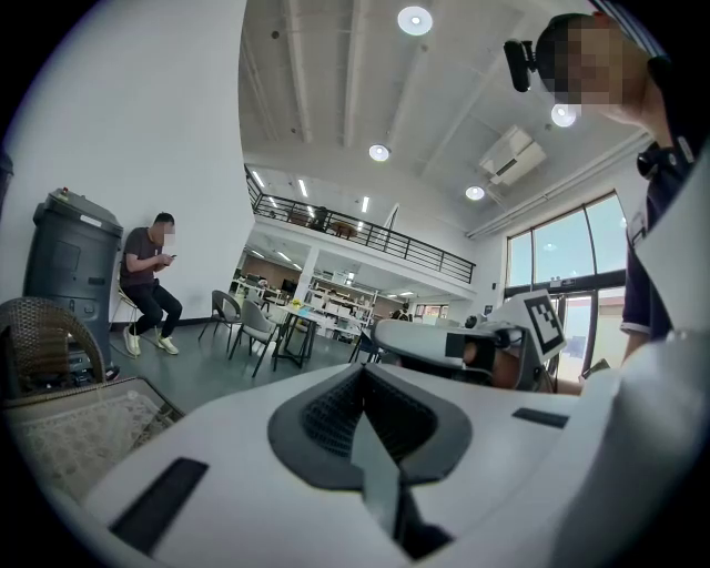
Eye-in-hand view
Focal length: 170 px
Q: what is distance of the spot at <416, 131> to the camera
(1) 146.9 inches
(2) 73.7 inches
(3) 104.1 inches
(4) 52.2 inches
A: (1)
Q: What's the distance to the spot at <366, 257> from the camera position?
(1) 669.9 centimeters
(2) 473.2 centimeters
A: (2)
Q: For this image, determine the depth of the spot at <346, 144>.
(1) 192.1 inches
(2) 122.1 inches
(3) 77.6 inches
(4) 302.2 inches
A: (1)
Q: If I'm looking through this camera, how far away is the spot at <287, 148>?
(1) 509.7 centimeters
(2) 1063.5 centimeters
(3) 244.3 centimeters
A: (1)
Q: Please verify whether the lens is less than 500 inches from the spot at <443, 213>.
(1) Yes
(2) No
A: (1)
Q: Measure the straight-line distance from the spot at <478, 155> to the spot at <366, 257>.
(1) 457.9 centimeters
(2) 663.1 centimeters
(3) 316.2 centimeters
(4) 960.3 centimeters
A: (1)
